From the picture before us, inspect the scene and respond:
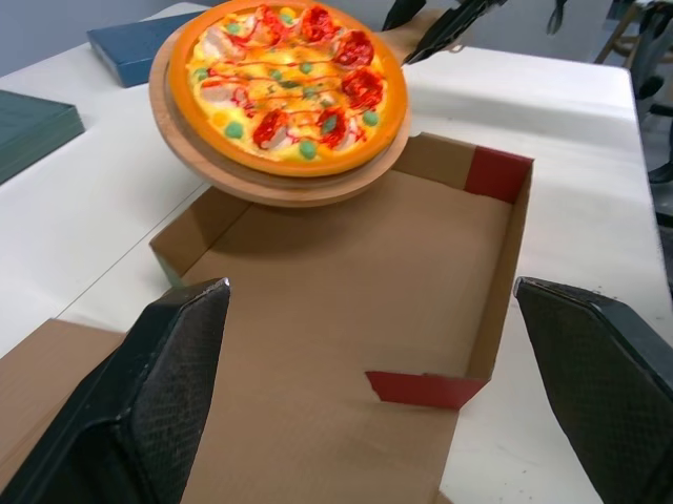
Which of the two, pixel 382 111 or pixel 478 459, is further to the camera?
pixel 382 111

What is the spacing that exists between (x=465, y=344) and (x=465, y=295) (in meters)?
0.04

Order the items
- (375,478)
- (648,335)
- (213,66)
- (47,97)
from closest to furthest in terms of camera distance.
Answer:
1. (648,335)
2. (375,478)
3. (213,66)
4. (47,97)

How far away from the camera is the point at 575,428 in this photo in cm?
7.8

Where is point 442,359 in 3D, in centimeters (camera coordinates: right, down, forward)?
(6.3, 6.5, 26.2)

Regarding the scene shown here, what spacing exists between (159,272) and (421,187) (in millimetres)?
236

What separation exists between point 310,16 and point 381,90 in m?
0.08

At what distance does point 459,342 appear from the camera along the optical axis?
0.889 feet

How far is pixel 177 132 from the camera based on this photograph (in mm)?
261

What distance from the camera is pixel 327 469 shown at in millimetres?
215

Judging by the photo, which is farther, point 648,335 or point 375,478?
point 375,478

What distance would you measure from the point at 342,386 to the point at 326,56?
0.780ft

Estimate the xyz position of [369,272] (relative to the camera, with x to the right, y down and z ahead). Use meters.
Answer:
(0.021, 0.012, 0.308)

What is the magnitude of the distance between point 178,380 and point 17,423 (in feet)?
0.75

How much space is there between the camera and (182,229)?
0.975 feet

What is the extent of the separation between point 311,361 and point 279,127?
0.494 feet

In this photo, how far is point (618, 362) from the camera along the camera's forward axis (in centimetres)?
6.6

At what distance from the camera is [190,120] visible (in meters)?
0.25

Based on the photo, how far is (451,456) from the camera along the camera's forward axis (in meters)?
0.23

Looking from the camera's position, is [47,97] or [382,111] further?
[47,97]

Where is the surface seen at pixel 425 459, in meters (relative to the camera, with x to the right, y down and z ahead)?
(0.044, 0.108, 0.220)

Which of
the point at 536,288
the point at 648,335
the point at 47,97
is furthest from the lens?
the point at 47,97

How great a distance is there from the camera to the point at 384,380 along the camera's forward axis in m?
0.22
